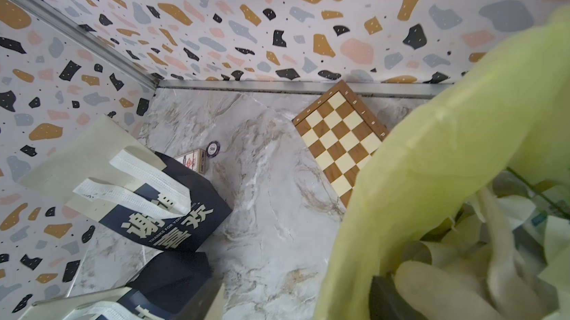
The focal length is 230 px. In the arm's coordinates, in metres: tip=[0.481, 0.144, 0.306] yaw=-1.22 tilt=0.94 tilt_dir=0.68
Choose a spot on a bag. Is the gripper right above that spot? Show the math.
Bag: at (120, 184)
Where the gripper would land: (377, 273)
Offset right in the picture ≈ -0.310 m
Offset up in the picture ≈ 0.105 m
Picture right, in the arm's axes = (cos(yaw), sin(yaw)) = (cos(-1.22), sin(-1.22)) = (0.344, -0.939)
Picture up, in the arm's axes = (-sin(yaw), cos(yaw)) = (0.939, 0.344)
Move = offset right × picture right + offset up × picture up = -0.310 × (0.344, -0.939) + 0.105 × (0.939, 0.344) = (-0.008, 0.327) m
New position = tip + move = (0.481, 0.144) + (-0.008, 0.327) = (0.473, 0.471) m
Length of the move = √((-0.008)² + 0.327²) = 0.327 m
Lined up (within 0.02 m)? 0.327 ≥ 0.02, so no
